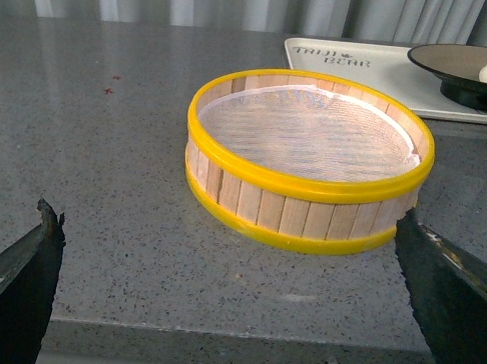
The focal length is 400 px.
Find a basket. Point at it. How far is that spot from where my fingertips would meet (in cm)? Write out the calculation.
Where the fingertips would meet: at (224, 232), depth: about 10.2 cm
Basket: at (309, 214), depth: about 29.2 cm
Ahead = object depth - fingertip depth = 29.2 - 10.2 = 19.0 cm
Right of the fingertips: about 7.8 cm
Down from the fingertips: about 2.7 cm
Distance = sqrt(ahead^2 + right^2 + down^2) = sqrt(19.0^2 + 7.8^2 + 2.7^2) = 20.7 cm
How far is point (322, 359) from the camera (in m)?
0.253
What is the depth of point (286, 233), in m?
0.306
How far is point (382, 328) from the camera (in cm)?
25.8
